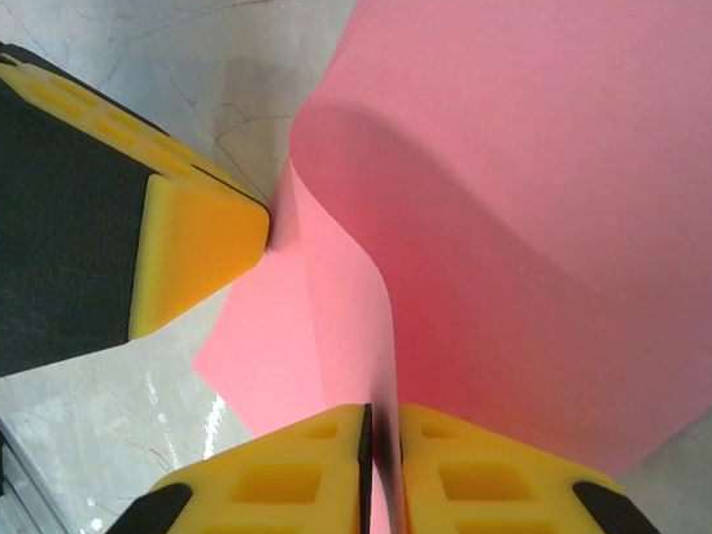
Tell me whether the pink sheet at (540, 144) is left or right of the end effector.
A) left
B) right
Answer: B) right
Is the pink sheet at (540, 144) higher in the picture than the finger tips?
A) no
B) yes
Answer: B) yes
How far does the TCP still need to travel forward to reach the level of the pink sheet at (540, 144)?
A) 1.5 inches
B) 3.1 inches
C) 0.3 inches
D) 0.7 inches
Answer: D) 0.7 inches
